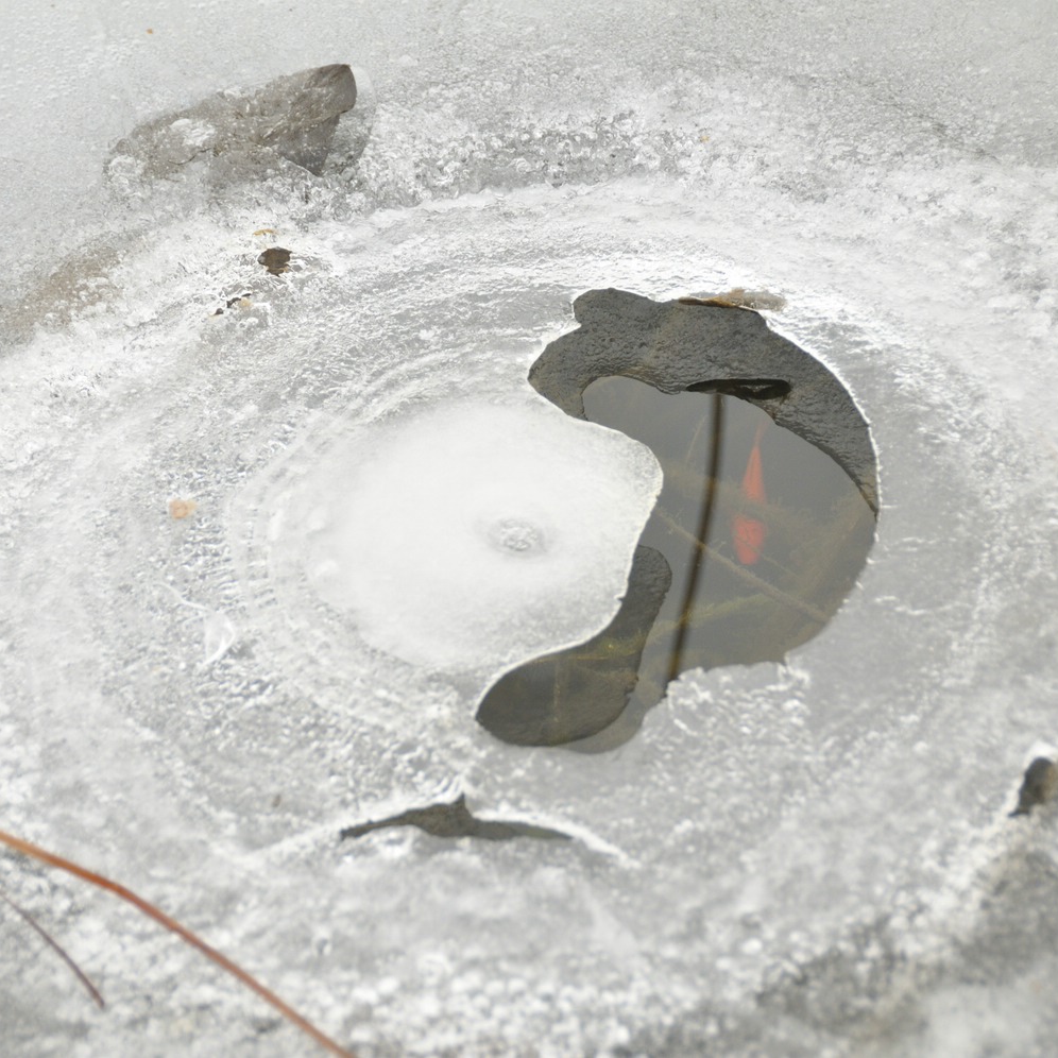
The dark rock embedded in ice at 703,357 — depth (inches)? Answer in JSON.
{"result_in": 30.0}
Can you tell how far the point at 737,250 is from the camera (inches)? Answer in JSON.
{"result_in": 32.1}
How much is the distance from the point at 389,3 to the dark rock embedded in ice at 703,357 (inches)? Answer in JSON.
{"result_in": 14.4}
